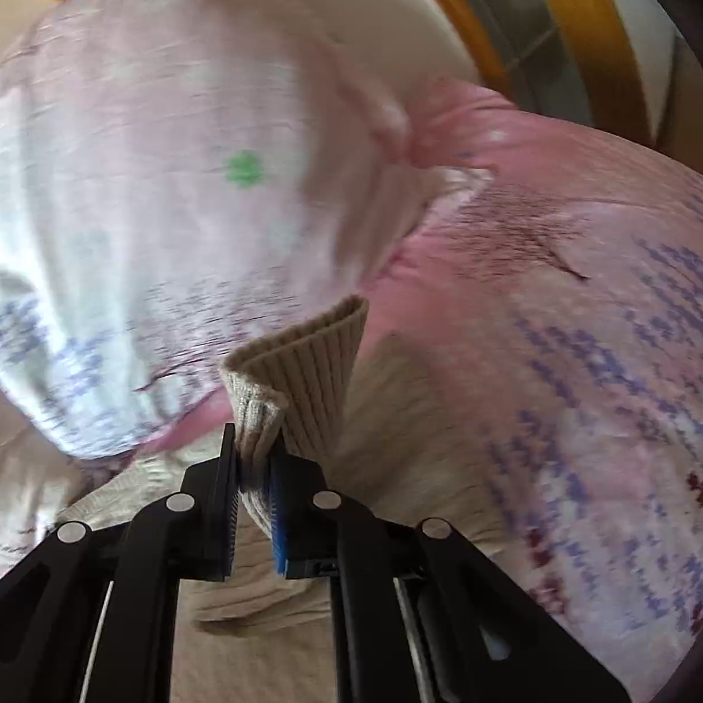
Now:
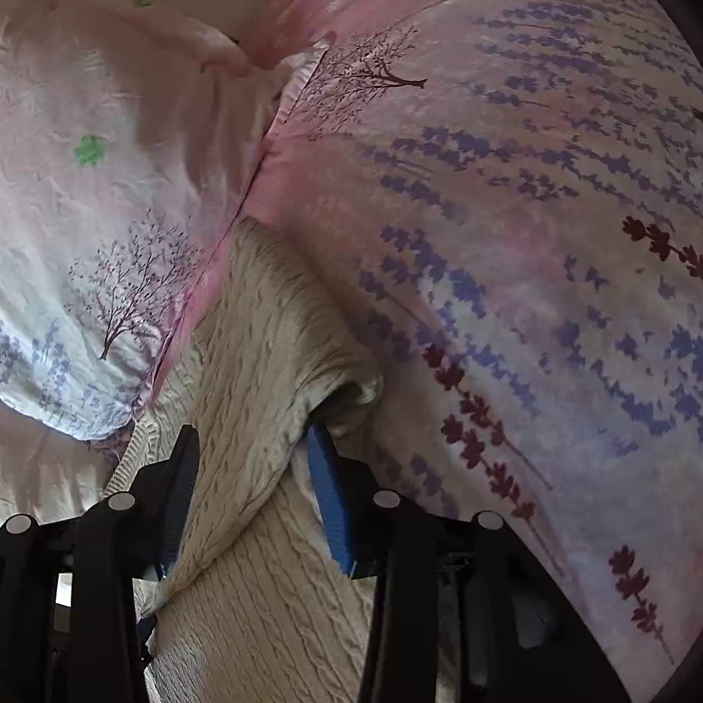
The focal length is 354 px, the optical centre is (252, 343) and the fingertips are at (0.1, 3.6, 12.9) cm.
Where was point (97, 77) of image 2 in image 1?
[283, 92]
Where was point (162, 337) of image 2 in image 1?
[206, 392]
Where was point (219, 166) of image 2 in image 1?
[359, 255]
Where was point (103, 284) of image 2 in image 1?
[183, 319]
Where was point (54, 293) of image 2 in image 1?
[123, 302]
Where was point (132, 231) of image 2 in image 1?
[248, 281]
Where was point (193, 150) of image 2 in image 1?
[346, 228]
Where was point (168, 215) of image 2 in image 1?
[291, 281]
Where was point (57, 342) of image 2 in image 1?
[98, 354]
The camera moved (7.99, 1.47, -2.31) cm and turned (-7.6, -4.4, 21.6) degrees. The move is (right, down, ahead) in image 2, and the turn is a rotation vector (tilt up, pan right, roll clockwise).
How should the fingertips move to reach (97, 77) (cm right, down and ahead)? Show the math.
In image 1: (283, 92)
Lens distortion: too large to triangulate
Depth by eye ~ 18.1 cm
Right of the camera ~ -11.1 cm
Down from the camera ~ -19.0 cm
From the fingertips = (right, down, depth) - fingertips = (-11.1, -19.0, 18.1) - (0.1, 3.6, 12.9) = (-11.2, -22.6, 5.2) cm
Between the fingers? no
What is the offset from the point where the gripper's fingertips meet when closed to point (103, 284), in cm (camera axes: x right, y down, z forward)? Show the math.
In image 1: (183, 319)
Lens distortion: too large to triangulate
Depth by eye ~ 25.7 cm
Right of the camera ~ -11.6 cm
Down from the camera ~ -4.7 cm
From the fingertips = (right, down, depth) - fingertips = (-11.6, -4.7, 25.7) - (0.1, 3.6, 12.9) = (-11.7, -8.3, 12.8) cm
Between the fingers? no
